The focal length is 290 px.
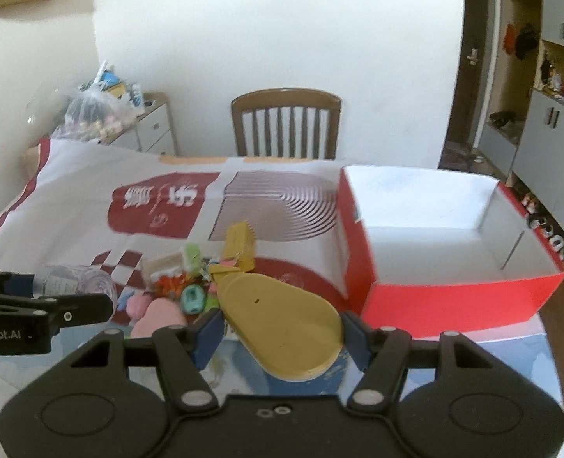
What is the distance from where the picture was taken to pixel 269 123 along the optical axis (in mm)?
1208

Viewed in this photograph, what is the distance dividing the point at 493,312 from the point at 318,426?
0.325 metres

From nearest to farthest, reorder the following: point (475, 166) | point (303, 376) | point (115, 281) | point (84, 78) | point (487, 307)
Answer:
point (303, 376) → point (487, 307) → point (115, 281) → point (84, 78) → point (475, 166)

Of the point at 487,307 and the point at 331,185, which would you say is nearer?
the point at 487,307

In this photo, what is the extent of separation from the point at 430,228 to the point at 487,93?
2.800 metres

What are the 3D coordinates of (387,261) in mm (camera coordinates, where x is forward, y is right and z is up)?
(393, 150, -46)

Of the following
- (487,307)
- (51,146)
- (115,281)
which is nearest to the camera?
(487,307)

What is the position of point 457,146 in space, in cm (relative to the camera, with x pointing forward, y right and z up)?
(258.7, 184.8, 90.6)

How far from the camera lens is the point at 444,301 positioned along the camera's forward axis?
0.241 m

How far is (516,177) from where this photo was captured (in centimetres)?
197.0

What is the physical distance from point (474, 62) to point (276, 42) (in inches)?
94.44

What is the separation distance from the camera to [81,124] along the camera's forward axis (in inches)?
29.59

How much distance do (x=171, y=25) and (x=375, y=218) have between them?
1185 millimetres

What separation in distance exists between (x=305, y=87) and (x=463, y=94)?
2261 millimetres

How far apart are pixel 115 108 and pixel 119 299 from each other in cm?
78.1

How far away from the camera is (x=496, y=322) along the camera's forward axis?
28.1 centimetres

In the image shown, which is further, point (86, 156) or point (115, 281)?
point (86, 156)

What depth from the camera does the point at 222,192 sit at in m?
0.523

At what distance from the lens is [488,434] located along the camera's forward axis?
0.114 feet

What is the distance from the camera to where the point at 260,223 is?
18.34 inches

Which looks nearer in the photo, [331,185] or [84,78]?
[331,185]

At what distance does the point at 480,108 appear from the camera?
2.261m

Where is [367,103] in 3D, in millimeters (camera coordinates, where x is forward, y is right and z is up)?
(1143, 368, 550)
